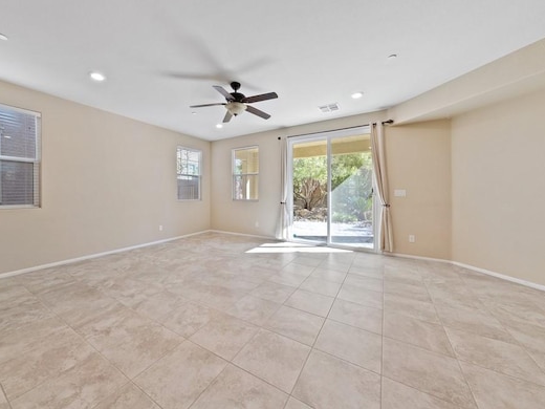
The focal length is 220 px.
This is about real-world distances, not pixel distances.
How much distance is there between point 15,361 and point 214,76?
331 cm

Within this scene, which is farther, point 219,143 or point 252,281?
point 219,143

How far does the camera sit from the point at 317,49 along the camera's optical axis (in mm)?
2404

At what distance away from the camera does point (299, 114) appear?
4.47 m

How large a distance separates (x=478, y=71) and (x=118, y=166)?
585 centimetres

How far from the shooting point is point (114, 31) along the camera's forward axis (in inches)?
74.7

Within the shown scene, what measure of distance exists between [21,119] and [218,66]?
312 cm

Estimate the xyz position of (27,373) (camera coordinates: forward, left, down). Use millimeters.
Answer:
(1318, 1658, 1133)

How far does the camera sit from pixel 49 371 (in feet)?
4.44

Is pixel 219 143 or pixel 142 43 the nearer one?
pixel 142 43

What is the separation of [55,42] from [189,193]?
4060 millimetres

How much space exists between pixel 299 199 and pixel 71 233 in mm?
4611

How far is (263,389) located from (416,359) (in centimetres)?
116

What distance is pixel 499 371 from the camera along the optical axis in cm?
171

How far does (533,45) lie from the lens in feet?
8.35

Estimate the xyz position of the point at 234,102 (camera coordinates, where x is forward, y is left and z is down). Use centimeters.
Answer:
(292, 57, -143)

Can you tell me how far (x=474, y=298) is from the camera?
9.21 ft

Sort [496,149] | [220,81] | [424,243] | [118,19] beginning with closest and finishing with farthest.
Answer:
[118,19], [220,81], [496,149], [424,243]

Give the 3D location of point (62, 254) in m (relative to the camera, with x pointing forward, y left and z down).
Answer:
(3.27, 3.54, 0.82)

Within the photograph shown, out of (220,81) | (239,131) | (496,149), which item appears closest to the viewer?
(220,81)

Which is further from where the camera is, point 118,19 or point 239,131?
point 239,131

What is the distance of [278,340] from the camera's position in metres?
1.85

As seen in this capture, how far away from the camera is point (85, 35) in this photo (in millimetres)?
1900
